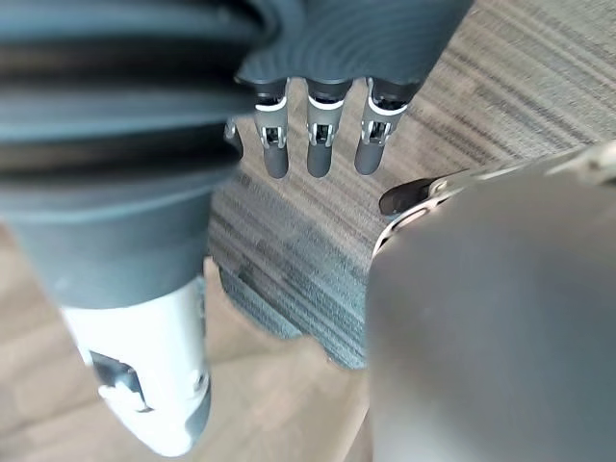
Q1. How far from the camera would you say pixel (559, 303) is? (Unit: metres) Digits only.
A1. 0.097

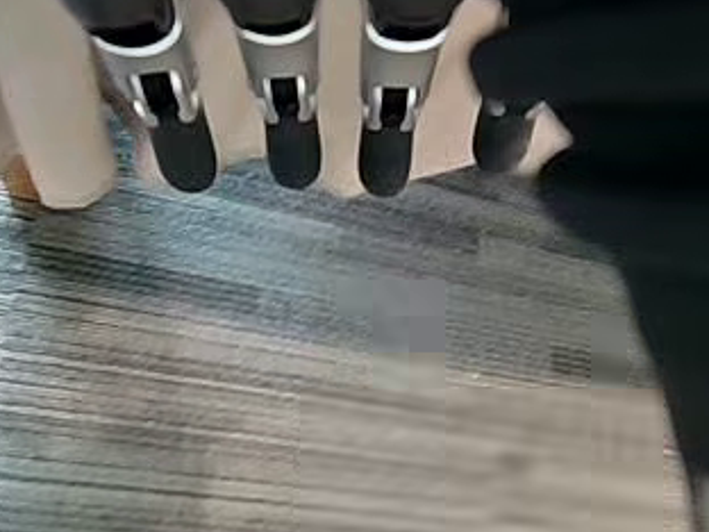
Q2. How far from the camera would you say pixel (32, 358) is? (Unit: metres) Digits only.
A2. 0.592

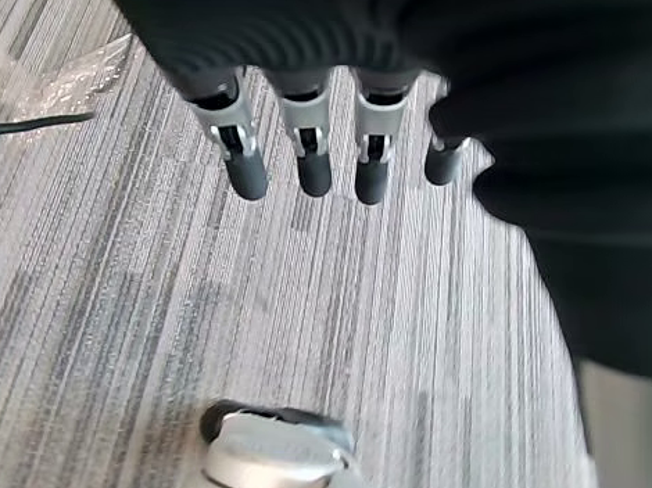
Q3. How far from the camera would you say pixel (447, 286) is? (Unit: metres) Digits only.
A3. 0.582

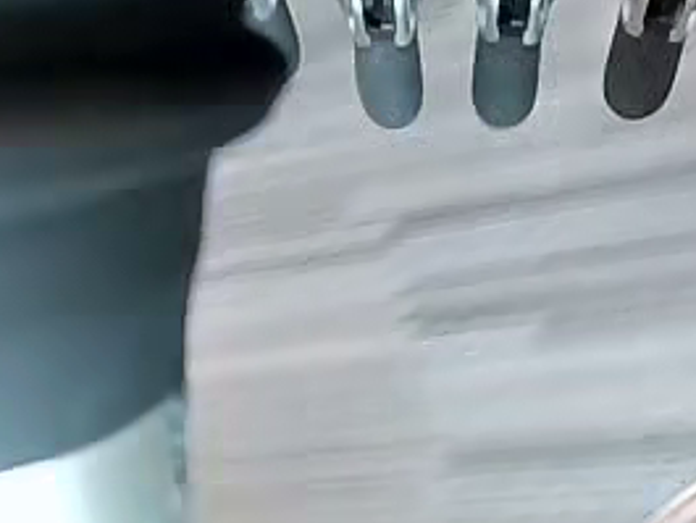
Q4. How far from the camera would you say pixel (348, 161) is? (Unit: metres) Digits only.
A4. 0.537

